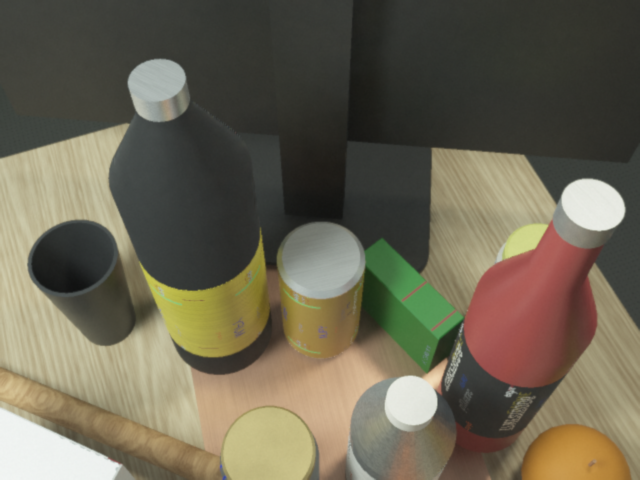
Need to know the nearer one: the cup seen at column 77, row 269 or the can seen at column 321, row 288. The can.
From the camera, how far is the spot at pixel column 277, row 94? 56.9 cm.
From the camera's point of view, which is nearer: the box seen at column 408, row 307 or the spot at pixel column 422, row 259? The box seen at column 408, row 307.
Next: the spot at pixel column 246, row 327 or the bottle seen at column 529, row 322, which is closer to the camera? The bottle seen at column 529, row 322.
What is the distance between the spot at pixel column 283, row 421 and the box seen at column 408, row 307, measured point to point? 14.7 cm.
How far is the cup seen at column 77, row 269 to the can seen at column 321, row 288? 21.9 cm.
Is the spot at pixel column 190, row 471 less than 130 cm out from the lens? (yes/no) Yes.
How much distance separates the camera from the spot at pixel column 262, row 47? 56.5 cm.
